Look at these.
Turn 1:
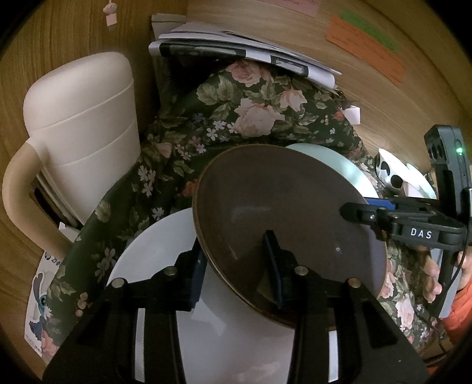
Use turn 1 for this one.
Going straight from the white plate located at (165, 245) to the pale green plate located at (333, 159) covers 10.6 inches.
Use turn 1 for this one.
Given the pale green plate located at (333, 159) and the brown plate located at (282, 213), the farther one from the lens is the pale green plate.
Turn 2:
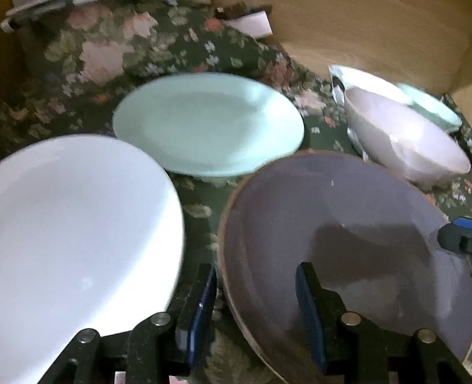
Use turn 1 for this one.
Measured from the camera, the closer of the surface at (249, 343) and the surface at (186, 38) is the surface at (249, 343).
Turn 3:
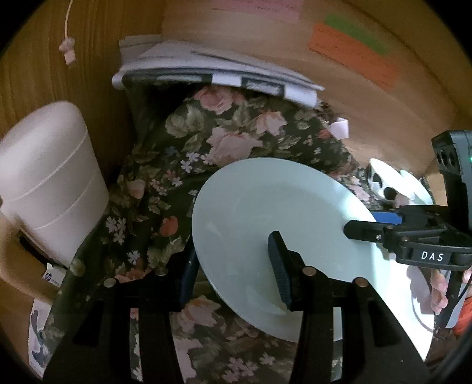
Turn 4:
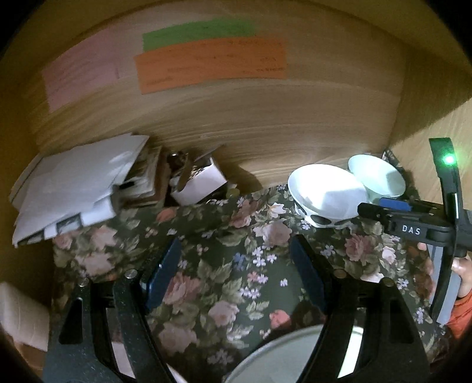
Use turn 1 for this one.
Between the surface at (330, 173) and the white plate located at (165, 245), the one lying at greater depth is the surface at (330, 173).
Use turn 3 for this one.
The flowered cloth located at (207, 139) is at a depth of 7.3 inches.
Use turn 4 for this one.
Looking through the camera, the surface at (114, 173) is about 6.0 inches away.
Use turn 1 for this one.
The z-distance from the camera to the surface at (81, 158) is 2.7 inches.
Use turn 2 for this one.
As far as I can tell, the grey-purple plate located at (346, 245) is 6.4 inches from the camera.
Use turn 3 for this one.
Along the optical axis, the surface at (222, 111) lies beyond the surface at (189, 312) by 2.0 inches.
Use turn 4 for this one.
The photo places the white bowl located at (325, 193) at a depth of 12.5 inches.
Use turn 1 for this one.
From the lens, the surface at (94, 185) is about 3.4 inches away.
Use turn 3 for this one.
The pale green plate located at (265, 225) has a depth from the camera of 5.4 inches.
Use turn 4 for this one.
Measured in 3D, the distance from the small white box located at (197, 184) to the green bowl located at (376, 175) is 15.4 inches.
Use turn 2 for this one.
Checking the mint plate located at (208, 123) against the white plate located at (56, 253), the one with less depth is the white plate.
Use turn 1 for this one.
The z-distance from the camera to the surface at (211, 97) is 6.9 inches.
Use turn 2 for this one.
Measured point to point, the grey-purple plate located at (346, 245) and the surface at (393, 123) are 7.9 inches apart.
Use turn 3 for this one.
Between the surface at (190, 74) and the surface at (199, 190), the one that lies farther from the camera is the surface at (199, 190).
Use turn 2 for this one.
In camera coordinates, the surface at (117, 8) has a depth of 7.8 inches.
